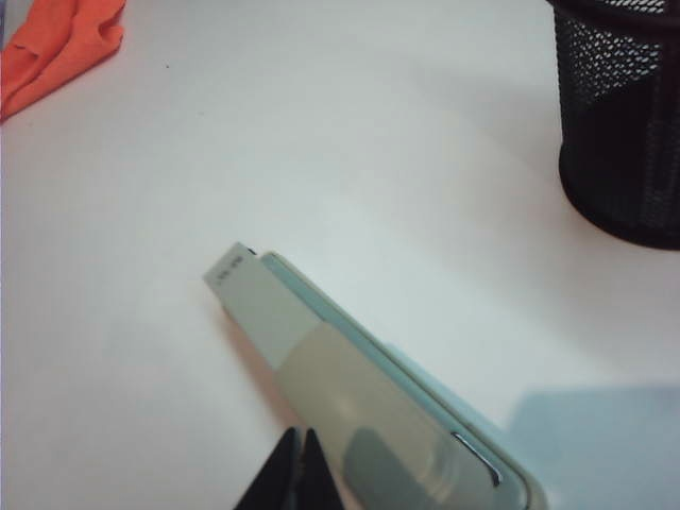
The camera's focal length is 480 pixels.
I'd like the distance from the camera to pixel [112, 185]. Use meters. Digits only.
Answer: 0.337
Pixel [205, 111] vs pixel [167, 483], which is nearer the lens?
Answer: pixel [167, 483]
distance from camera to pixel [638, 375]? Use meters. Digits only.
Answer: 0.153
